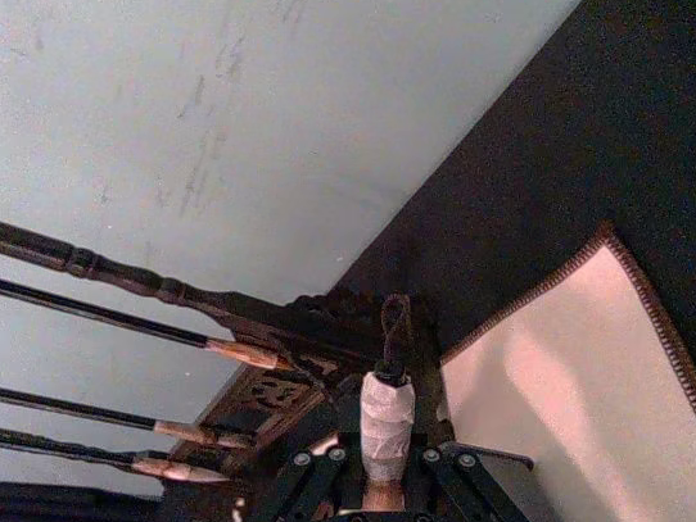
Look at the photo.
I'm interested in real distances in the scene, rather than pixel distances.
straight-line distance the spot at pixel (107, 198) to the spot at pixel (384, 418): 35.7 centimetres
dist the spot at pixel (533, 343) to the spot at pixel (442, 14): 20.3 centimetres
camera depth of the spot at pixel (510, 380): 25.0 centimetres
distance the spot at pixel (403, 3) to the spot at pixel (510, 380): 22.5 centimetres
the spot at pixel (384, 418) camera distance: 13.9 centimetres
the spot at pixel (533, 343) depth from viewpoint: 24.3 centimetres
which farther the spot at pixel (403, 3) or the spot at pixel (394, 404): the spot at pixel (403, 3)
